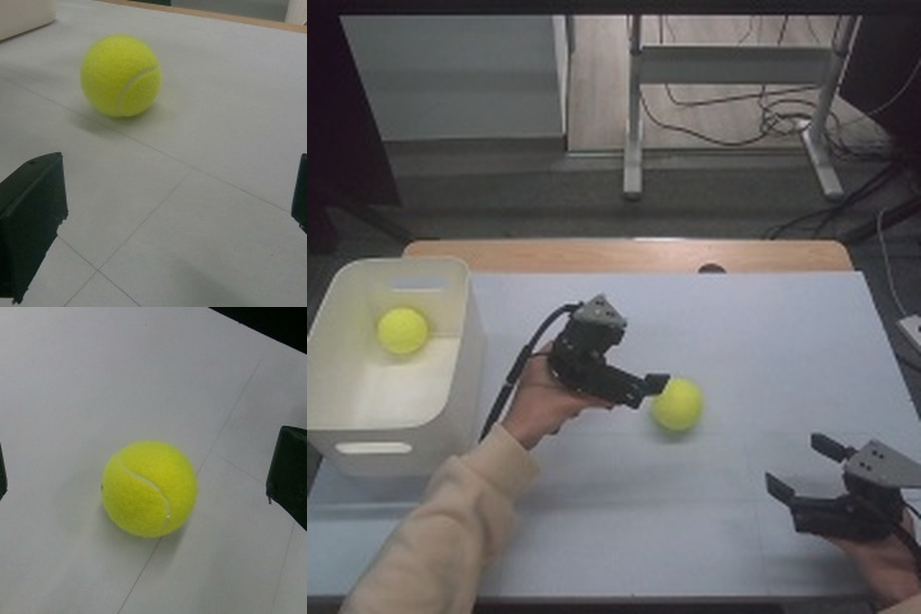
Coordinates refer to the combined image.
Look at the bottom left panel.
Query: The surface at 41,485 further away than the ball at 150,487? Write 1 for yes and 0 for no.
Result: 1
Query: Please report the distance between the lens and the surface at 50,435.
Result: Its depth is about 23.4 centimeters.
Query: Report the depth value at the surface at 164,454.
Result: Looks like 17.9 centimeters.
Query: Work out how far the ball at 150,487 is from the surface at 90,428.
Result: The distance is about 11.1 centimeters.
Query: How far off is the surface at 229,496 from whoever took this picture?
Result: I'd say 25.4 centimeters.
